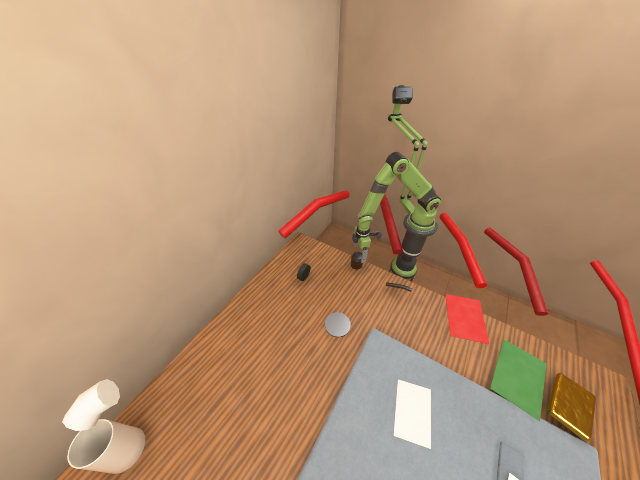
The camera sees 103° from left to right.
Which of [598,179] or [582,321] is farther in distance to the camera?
[582,321]

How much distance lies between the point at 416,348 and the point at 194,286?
3.716ft

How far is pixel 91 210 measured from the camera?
82.7 centimetres

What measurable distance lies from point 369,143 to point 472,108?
0.692 meters

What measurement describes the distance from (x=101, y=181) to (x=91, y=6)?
0.460 meters

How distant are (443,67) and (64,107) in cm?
168.9

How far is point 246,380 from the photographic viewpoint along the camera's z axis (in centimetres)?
99.6

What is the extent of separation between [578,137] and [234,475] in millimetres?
2117

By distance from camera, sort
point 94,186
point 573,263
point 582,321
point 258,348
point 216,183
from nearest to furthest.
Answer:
1. point 94,186
2. point 258,348
3. point 216,183
4. point 573,263
5. point 582,321

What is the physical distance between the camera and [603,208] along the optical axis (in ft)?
4.728

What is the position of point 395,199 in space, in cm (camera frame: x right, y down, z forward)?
(63.3, -34.0, 213.3)

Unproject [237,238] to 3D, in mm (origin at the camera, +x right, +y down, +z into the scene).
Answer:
(-489, -9, 1506)

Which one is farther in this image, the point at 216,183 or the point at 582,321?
the point at 582,321

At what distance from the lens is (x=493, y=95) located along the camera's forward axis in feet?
4.569

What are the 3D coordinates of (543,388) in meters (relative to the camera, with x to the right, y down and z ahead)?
(0.844, 0.561, 0.960)

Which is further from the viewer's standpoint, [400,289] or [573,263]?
[573,263]

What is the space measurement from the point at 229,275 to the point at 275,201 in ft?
1.832

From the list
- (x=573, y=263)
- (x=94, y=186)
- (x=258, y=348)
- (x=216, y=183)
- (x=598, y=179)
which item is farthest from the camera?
(x=573, y=263)

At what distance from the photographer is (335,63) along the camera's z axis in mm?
1690

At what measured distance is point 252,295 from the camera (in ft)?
4.149

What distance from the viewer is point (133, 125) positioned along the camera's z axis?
83.8cm

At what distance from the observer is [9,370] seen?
2.626 feet

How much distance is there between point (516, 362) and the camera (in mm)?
1031
